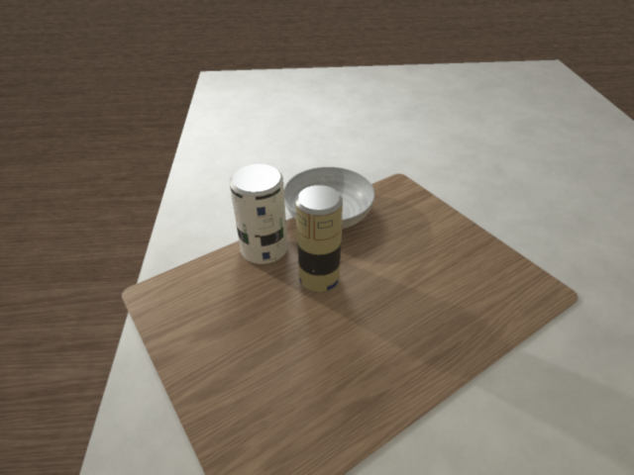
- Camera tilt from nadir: 48 deg
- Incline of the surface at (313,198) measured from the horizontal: 0 deg
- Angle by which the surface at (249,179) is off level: 0 deg
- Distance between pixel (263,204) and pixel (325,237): 4 in
